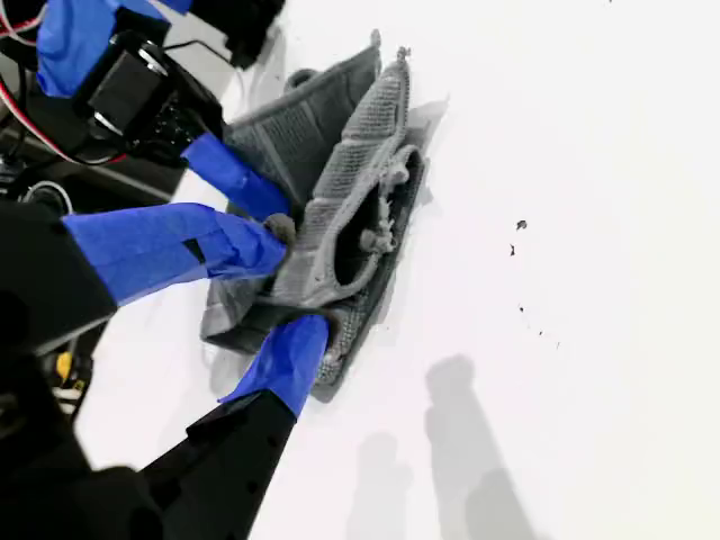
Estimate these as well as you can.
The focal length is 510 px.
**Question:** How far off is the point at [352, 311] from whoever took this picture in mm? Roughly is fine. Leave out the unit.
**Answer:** 180

